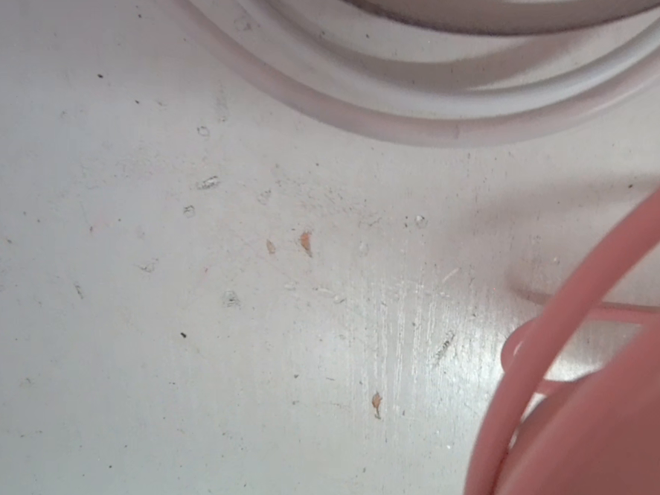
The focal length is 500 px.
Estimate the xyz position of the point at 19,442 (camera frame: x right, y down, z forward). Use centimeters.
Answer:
(-11.7, 7.4, 24.1)

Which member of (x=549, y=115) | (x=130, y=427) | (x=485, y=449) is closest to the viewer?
(x=485, y=449)

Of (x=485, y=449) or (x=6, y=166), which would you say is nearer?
(x=485, y=449)

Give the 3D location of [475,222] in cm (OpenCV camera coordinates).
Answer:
(4.9, -0.8, 16.0)

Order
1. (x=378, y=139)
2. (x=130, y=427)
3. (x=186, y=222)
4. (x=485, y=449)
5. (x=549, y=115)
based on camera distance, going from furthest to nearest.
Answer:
1. (x=130, y=427)
2. (x=186, y=222)
3. (x=378, y=139)
4. (x=549, y=115)
5. (x=485, y=449)

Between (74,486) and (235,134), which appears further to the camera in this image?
(74,486)

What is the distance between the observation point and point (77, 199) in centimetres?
19.7

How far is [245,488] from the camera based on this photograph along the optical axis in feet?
0.72

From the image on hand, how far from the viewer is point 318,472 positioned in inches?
8.24

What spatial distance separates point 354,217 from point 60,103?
3.74 inches

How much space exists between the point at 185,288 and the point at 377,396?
0.08m

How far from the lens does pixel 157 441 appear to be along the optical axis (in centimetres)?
22.4

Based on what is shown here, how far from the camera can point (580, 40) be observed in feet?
0.44

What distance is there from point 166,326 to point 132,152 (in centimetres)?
5.8

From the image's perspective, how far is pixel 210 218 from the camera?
18.6cm

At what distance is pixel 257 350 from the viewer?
198 millimetres

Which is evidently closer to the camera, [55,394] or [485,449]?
[485,449]

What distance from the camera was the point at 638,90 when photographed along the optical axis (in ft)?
0.39

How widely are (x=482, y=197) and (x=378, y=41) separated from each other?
2.12 inches

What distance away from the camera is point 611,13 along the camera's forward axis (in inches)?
3.64

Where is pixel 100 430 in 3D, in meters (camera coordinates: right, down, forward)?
(-0.085, 0.068, 0.229)

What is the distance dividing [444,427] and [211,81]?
0.14m

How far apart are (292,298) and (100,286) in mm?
68
